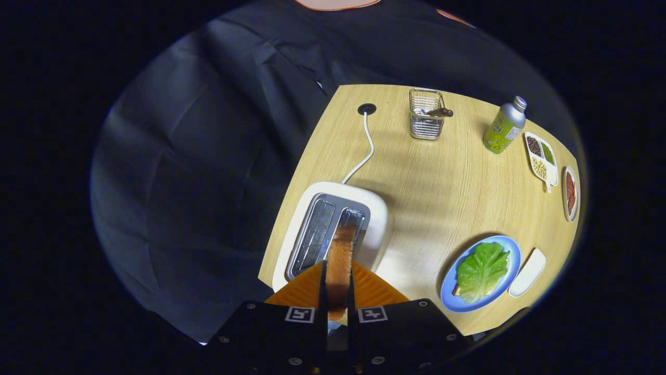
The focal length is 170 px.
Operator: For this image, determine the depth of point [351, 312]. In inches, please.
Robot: 2.7 in
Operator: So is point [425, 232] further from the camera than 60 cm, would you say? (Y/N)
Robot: N
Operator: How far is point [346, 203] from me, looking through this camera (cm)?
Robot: 21.6 cm
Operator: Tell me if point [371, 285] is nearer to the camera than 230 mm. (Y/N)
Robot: Y
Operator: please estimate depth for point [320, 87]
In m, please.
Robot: 0.738 m
